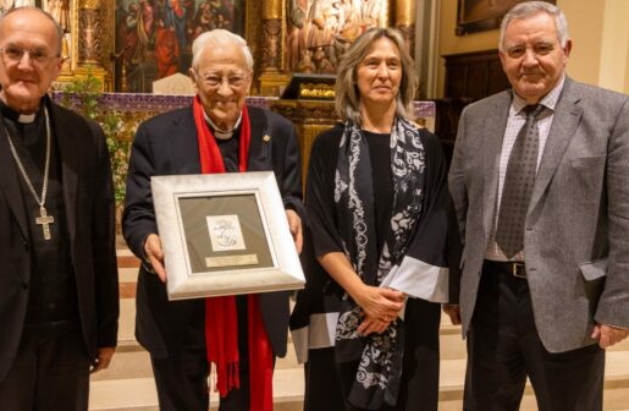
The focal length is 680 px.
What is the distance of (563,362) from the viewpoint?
2264mm

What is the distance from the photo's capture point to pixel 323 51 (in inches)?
422

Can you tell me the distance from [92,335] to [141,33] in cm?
890

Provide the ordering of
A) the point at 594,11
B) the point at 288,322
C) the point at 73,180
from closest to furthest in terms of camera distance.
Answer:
the point at 73,180 → the point at 288,322 → the point at 594,11

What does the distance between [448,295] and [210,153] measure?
3.11 feet

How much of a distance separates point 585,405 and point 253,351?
3.63ft

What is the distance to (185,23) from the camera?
33.7 feet

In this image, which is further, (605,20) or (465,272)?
(605,20)

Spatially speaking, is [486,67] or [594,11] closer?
[594,11]

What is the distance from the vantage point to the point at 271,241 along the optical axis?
2.02 metres

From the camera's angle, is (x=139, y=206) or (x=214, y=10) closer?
(x=139, y=206)

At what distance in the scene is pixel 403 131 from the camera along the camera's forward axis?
2.32 metres

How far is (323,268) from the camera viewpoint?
2.33 metres

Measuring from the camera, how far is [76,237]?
77.6 inches

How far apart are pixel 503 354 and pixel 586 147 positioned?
0.74 meters

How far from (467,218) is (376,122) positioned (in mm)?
471

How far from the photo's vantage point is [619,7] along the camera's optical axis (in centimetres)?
685

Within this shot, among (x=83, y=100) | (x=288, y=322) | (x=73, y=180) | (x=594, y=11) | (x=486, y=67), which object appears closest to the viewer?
(x=73, y=180)

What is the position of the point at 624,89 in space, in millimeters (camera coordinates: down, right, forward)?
(-1175, 3151, 7047)

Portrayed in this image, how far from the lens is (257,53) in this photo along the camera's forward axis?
10.5 m

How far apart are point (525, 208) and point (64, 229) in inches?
57.2

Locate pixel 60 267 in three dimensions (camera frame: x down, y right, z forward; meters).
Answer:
(0.18, -0.74, 1.96)

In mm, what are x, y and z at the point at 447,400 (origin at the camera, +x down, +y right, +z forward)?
(1079, 735, 3818)
